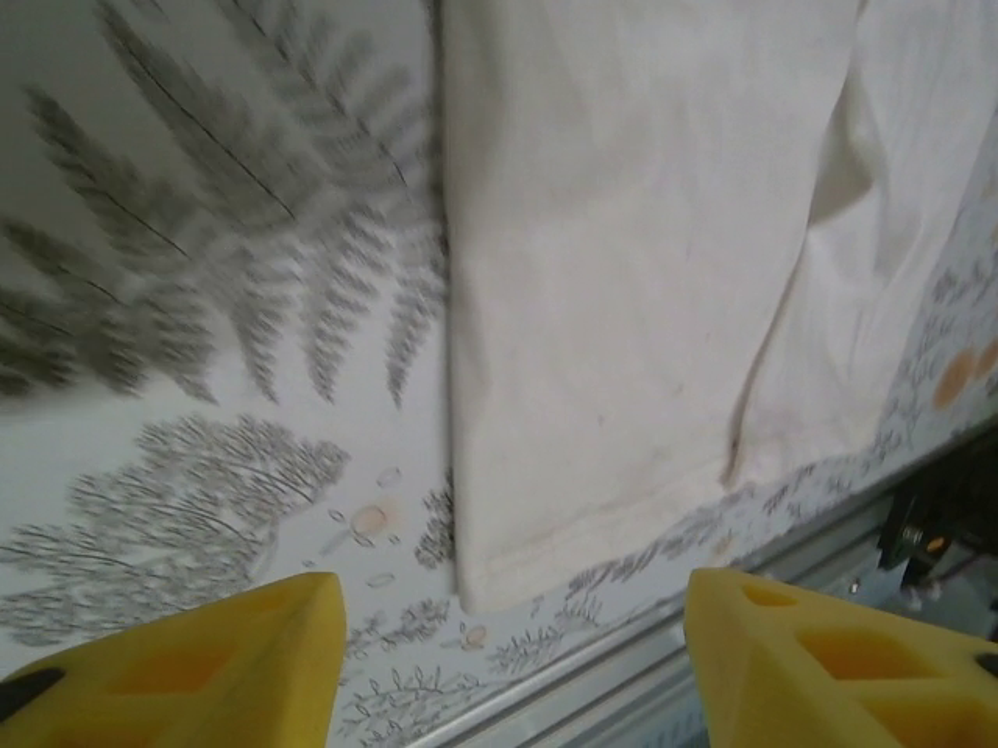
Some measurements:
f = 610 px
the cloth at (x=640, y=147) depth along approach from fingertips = 10.2cm
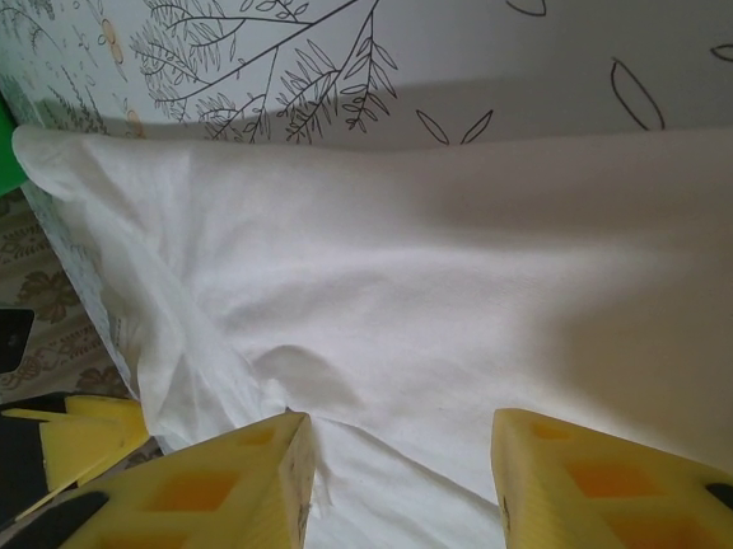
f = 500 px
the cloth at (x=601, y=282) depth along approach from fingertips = 0.6cm
